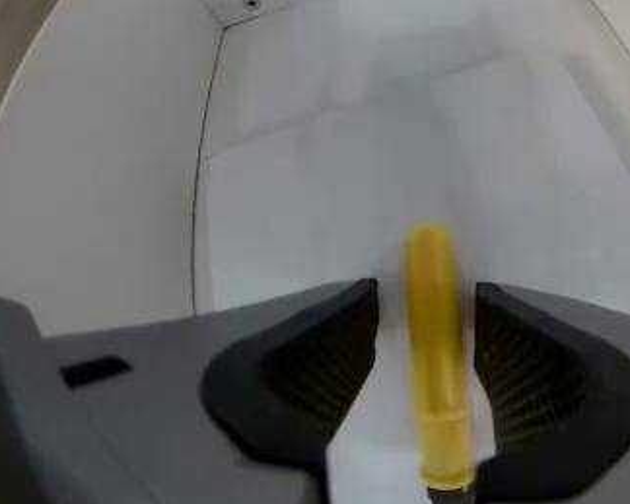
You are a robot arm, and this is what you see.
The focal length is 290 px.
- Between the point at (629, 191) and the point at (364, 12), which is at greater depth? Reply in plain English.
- Checking the point at (629, 191) against the point at (364, 12), the farther from the camera turns out to be the point at (364, 12).
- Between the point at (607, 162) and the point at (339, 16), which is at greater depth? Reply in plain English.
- Checking the point at (607, 162) against the point at (339, 16), the farther from the camera turns out to be the point at (339, 16).
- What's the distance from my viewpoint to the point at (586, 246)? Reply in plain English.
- The point at (586, 246) sits 9.1 centimetres from the camera.
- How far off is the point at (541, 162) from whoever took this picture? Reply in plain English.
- The estimated depth of the point at (541, 162) from the camera is 10.0 centimetres.
